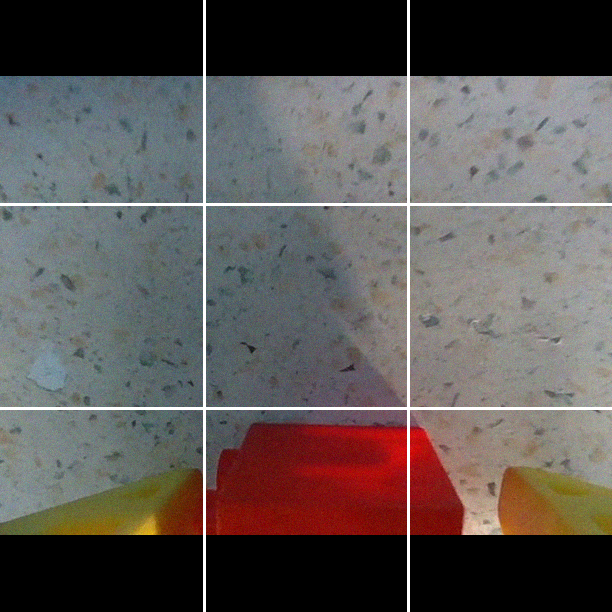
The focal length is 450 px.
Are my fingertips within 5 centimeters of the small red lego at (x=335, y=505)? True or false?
True

